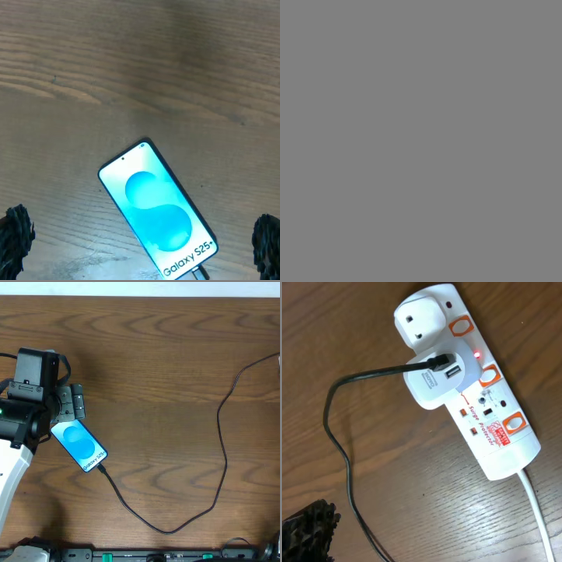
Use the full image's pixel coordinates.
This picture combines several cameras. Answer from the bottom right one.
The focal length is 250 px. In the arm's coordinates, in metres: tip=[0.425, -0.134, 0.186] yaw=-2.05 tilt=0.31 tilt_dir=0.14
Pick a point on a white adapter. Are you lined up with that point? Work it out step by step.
White adapter: pixel (431, 380)
Going straight down, the gripper lands at: (479, 426)
Offset right in the picture ≈ -0.041 m
Offset up in the picture ≈ 0.047 m
Picture right, in the arm's axes = (cos(yaw), sin(yaw)) = (cos(-2.05), sin(-2.05)) = (-0.461, -0.887)
Picture up, in the arm's axes = (-sin(yaw), cos(yaw)) = (0.887, -0.461)
Move = offset right × picture right + offset up × picture up = -0.041 × (-0.461, -0.887) + 0.047 × (0.887, -0.461) = (0.061, 0.015) m
Goal = tip + move = (0.425, -0.134) + (0.061, 0.015) = (0.486, -0.119) m
Length of the move = √(0.061² + 0.015²) = 0.063 m
Lined up (within 0.02 m)? 0.063 ≥ 0.02, so no
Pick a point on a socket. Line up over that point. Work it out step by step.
Socket: pixel (501, 430)
Going straight down, the gripper lands at: (479, 426)
Offset right in the picture ≈ 0.022 m
Offset up in the picture ≈ -0.002 m
Picture right, in the arm's axes = (cos(yaw), sin(yaw)) = (cos(-2.05), sin(-2.05)) = (-0.461, -0.887)
Picture up, in the arm's axes = (-sin(yaw), cos(yaw)) = (0.887, -0.461)
Move = offset right × picture right + offset up × picture up = 0.022 × (-0.461, -0.887) + (-0.002) × (0.887, -0.461) = (-0.012, -0.019) m
Goal = tip + move = (0.425, -0.134) + (-0.012, -0.019) = (0.413, -0.153) m
Length of the move = √((-0.012)² + (-0.019)²) = 0.022 m
Lined up before moving (within 0.02 m)? 0.022 ≥ 0.02, so no
